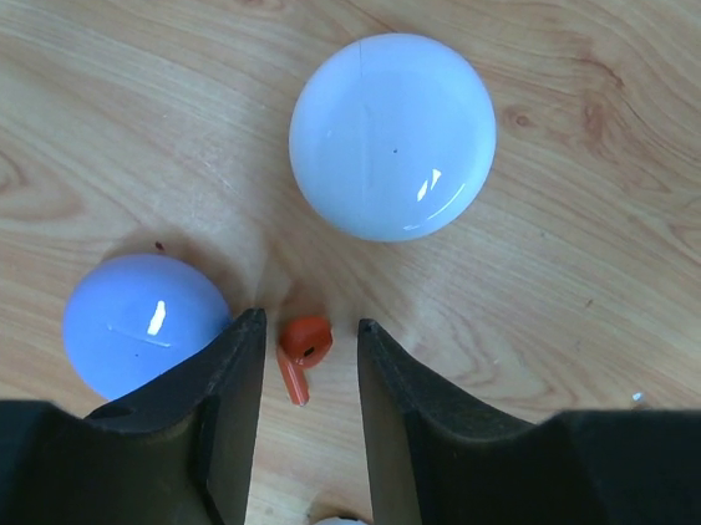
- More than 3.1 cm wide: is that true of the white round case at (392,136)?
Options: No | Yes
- Yes
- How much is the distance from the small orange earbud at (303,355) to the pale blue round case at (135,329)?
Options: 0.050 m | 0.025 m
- 0.050 m
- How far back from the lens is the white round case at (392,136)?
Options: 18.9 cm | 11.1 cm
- 11.1 cm
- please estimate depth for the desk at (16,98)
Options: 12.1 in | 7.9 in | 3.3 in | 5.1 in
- 5.1 in
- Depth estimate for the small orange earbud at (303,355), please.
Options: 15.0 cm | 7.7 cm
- 15.0 cm
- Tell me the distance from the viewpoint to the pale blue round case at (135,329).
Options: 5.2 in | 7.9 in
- 5.2 in
